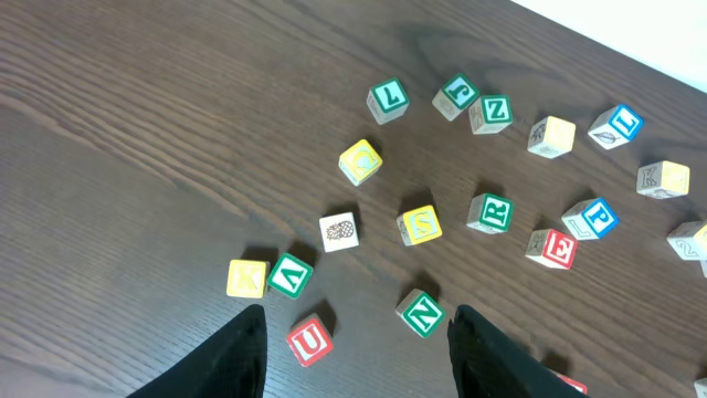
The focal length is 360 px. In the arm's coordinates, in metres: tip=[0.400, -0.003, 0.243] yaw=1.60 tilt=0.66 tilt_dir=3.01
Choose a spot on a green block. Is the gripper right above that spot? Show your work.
Green block: at (291, 274)
Going straight down, the gripper lands at: (322, 285)
Error right in the picture: about -0.028 m
Error up in the picture: about 0.010 m
Picture right, in the arm's axes = (cos(yaw), sin(yaw)) = (cos(1.60), sin(1.60)) = (-0.029, 1.000)
Picture up, in the arm's axes = (-sin(yaw), cos(yaw)) = (-1.000, -0.029)
Move = error right * picture right + error up * picture up = -0.028 * (-0.029, 1.000) + 0.010 * (-1.000, -0.029) = (-0.009, -0.028) m
Target = tip + move = (0.400, -0.003) + (-0.009, -0.028) = (0.391, -0.031) m
Distance to move = sqrt((-0.009)^2 + (-0.028)^2) = 0.029 m
Lined up (within 0.02 m)? 0.029 >= 0.02, so no
